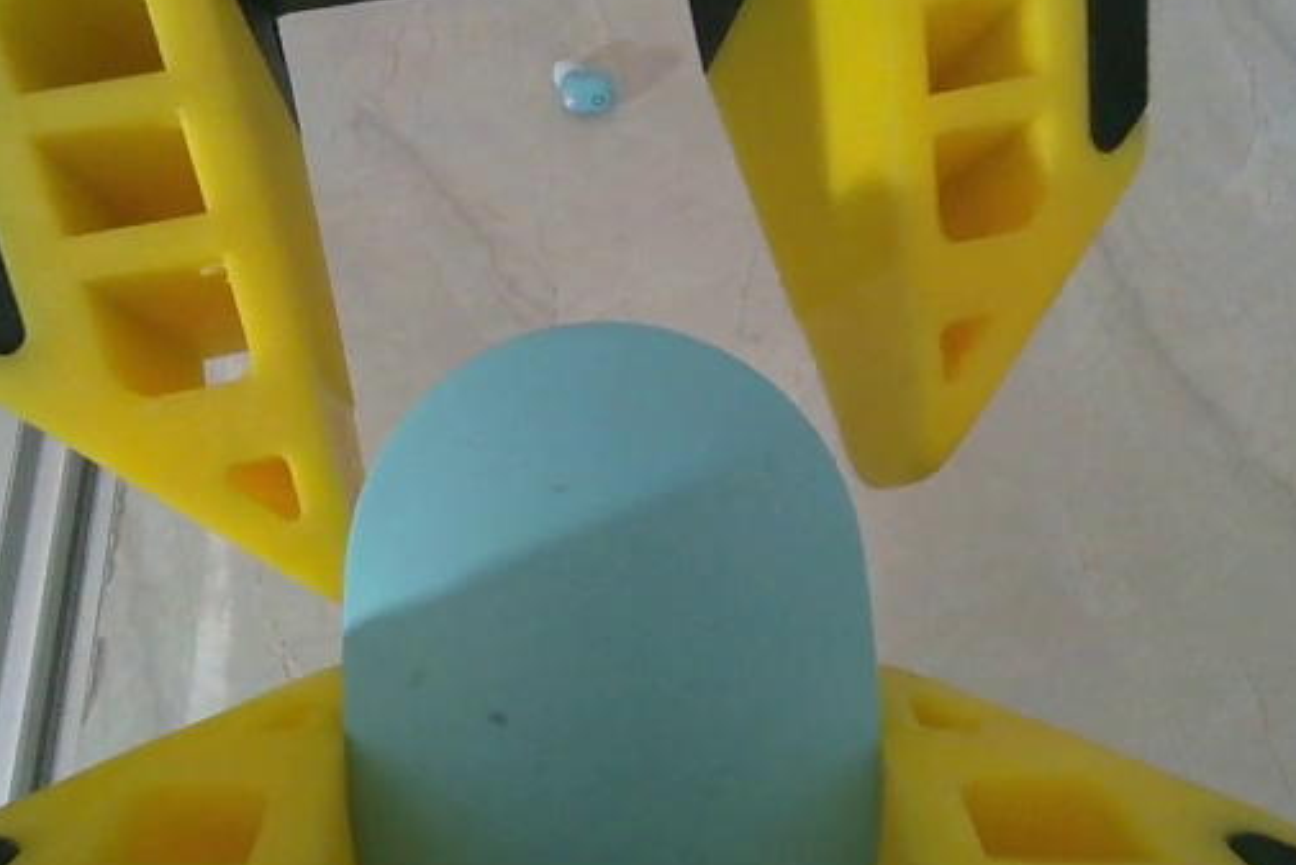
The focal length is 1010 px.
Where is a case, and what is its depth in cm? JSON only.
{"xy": [604, 655], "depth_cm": 7.3}
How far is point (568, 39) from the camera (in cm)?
41.1
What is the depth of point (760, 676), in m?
0.073
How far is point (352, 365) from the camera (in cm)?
36.4
